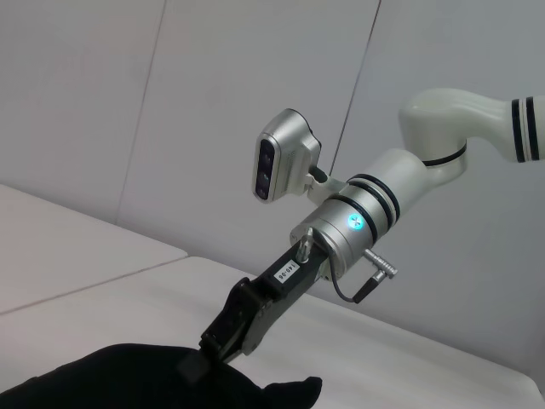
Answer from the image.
Give the depth of the point at x=494, y=340 relative to the camera. No need to be exact. Tell me briefly.

Looks like 79 cm.

Which of the point at x=213, y=314 and the point at x=166, y=86 is at the greater distance from the camera? Tell me briefly.

The point at x=166, y=86, by depth.

Need the farther of the point at x=244, y=309 and the point at x=405, y=348 from the camera. Tell me briefly.

The point at x=405, y=348, by depth.

When you look at this photo, can you tell me which of the two, the point at x=403, y=354 or the point at x=27, y=329, is positioned farther away from the camera that took it? Tell me briefly.

The point at x=403, y=354, by depth.

